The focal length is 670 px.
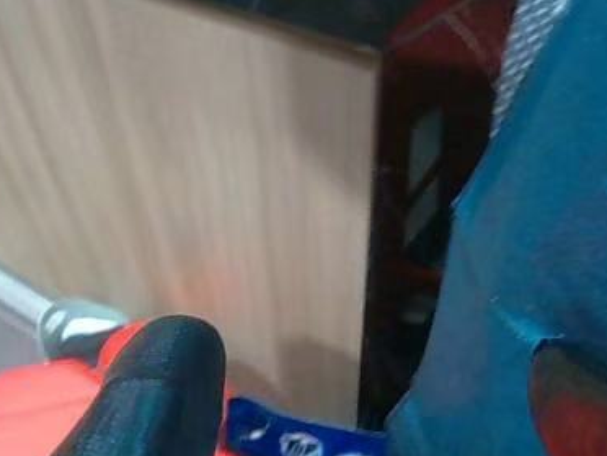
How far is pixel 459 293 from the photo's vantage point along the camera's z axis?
1.289ft

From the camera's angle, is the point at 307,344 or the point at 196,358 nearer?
the point at 196,358

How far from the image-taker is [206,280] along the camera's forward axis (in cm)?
76.7

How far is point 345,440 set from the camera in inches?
26.42

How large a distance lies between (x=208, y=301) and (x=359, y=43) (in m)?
0.451

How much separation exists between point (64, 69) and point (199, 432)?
2.190ft

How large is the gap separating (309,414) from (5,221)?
22.38 inches

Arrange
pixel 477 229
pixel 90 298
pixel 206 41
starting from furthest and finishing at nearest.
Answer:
pixel 90 298 → pixel 206 41 → pixel 477 229

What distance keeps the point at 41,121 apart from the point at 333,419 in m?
0.496

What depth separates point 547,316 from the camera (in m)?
0.304

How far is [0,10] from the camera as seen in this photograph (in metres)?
0.682

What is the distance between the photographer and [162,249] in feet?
2.570

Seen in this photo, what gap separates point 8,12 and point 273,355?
0.463 metres

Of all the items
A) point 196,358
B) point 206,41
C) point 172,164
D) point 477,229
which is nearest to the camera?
point 196,358

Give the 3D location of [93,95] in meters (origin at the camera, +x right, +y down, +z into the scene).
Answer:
(-0.209, -0.131, 0.673)

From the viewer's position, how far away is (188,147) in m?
0.630

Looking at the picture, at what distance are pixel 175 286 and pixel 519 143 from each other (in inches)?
23.11

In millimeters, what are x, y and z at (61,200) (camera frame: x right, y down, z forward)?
(-315, -35, 867)

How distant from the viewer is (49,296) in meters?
1.125

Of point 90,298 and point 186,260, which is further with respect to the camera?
point 90,298

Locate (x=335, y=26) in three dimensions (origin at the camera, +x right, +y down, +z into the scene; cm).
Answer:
(2.1, -12.8, 43.0)

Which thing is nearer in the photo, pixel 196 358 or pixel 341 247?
pixel 196 358

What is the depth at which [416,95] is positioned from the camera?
424 mm
